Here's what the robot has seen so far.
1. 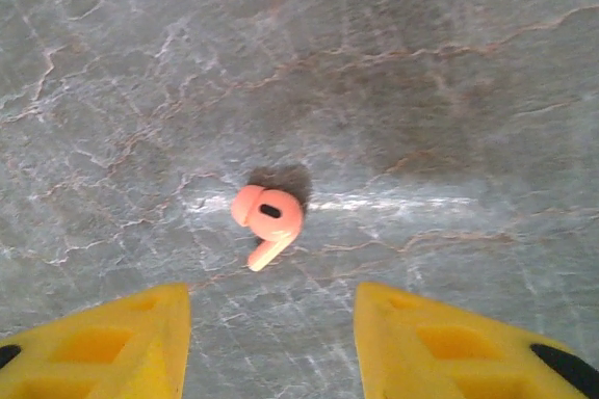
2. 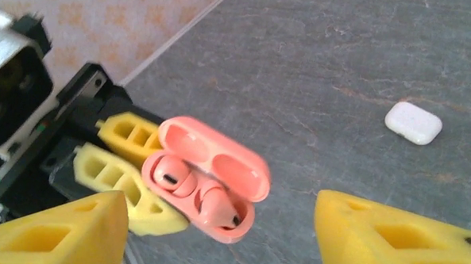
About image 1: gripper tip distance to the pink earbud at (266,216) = 3 cm
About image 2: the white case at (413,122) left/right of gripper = right
